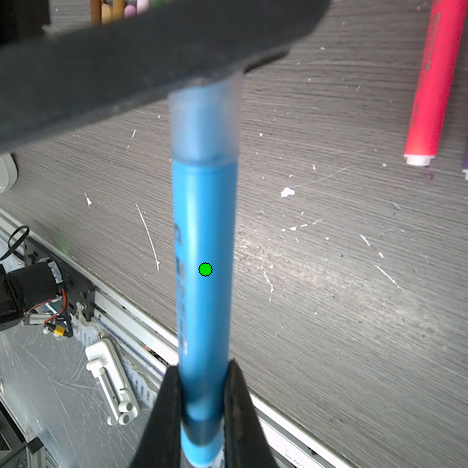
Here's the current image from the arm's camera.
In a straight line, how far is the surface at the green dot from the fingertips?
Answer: The surface at the green dot lies roughly 49 millimeters from the fingertips.
